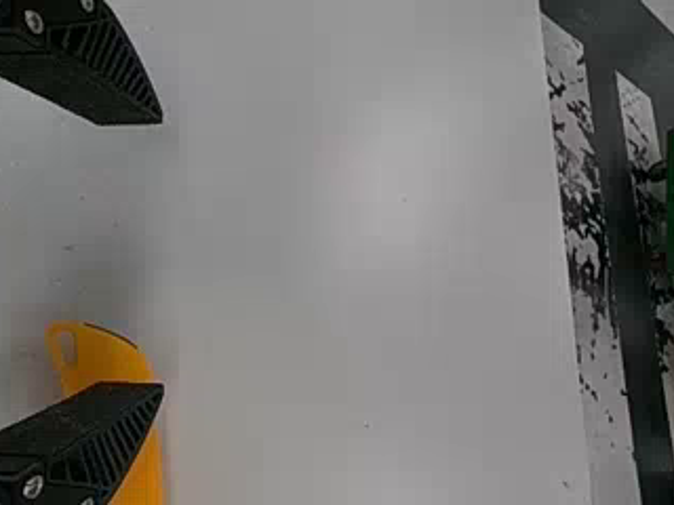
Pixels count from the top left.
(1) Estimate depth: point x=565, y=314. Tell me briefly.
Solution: Roughly 39.9 centimetres from the viewpoint.
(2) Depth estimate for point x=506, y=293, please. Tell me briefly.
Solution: About 36.2 centimetres.
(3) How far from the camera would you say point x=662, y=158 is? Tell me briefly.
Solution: 265.9 centimetres, roughly.
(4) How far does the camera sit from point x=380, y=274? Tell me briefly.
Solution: 29.4 centimetres.
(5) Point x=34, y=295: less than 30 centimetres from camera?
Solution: yes
